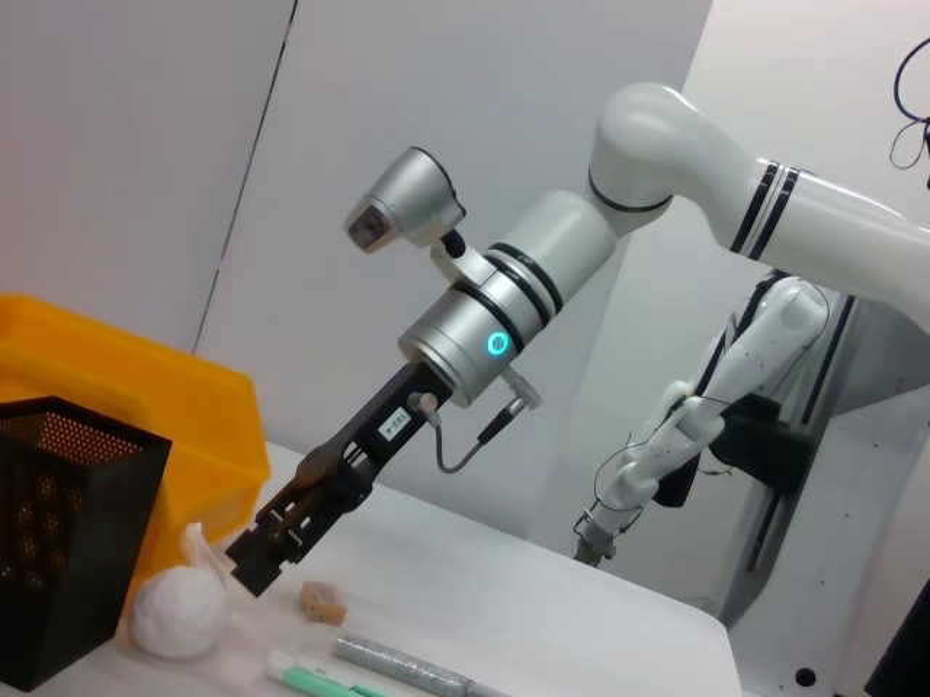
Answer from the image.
From the pen holder at <79, 471> to the paper ball at <179, 613> it is 118 millimetres.
The paper ball at <179, 613> measures 49 millimetres across.
The pen holder at <79, 471> lies at roughly 384 millimetres from the camera.
